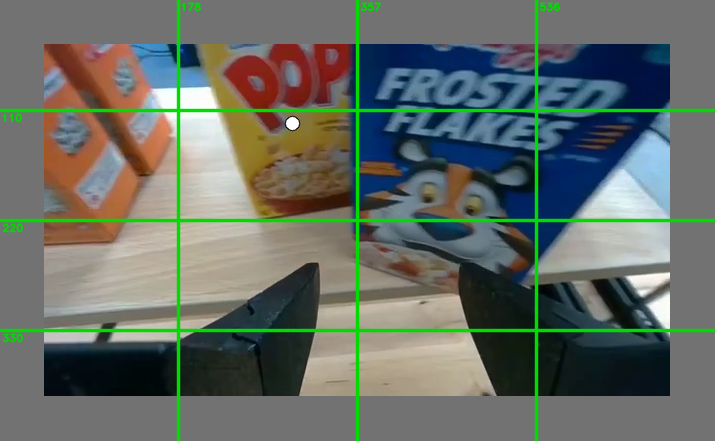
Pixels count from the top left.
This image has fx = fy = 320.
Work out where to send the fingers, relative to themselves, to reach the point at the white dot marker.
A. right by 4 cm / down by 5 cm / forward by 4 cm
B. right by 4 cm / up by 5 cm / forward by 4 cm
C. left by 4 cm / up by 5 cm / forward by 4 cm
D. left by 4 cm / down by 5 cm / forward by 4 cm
C
